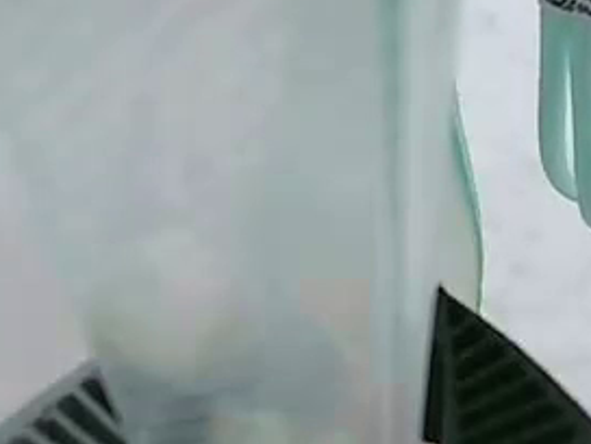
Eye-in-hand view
Let me know the depth of the spot at pixel 461,381. Report lengths in cm. Return JSON.
Answer: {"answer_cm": 11.4}
Let me know the depth of the spot at pixel 35,305. Report lengths in cm. Return JSON.
Answer: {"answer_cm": 29.3}
Let me know the depth of the spot at pixel 3,301. Report lengths in cm. Return JSON.
Answer: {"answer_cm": 29.9}
Let me know the depth of the spot at pixel 492,373. Report lengths in cm. Return JSON.
Answer: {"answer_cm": 11.4}
Let me know the depth of the spot at pixel 559,371. Report lengths in cm. Return JSON.
Answer: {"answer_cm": 22.5}
Let me know the depth of the spot at pixel 142,416. Report lengths in cm. Return JSON.
Answer: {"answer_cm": 10.7}
Is it more than 10 centimeters from the camera to the spot at pixel 470,72? Return JSON.
Answer: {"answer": true}
Distance of the spot at pixel 492,373 relative to the spot at pixel 35,305 (cm)? Return JSON.
Answer: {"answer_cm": 20.5}
